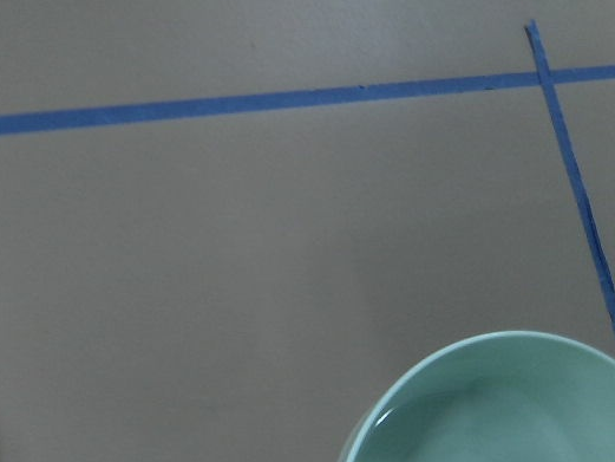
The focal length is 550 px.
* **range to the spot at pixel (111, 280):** 26.3 centimetres.
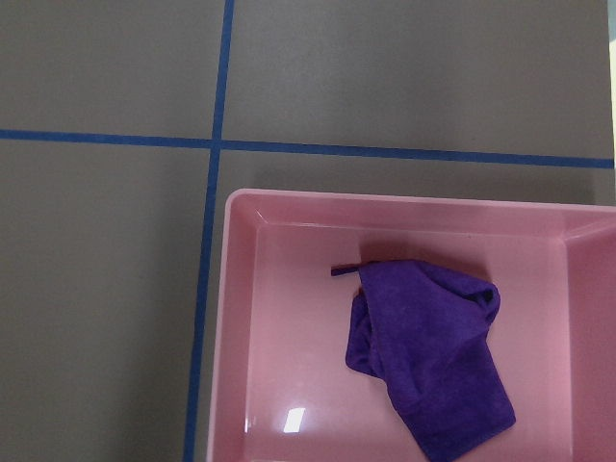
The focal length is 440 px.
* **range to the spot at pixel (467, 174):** 44.7 centimetres.
